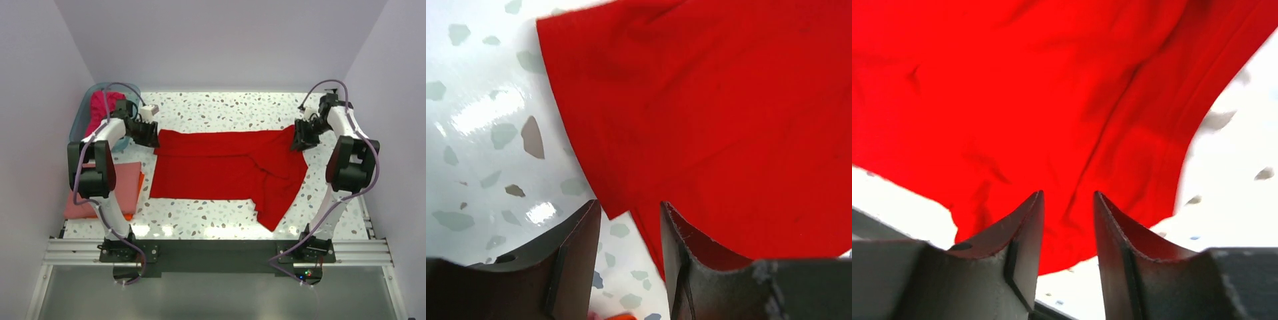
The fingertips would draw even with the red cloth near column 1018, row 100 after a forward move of 3 inches.
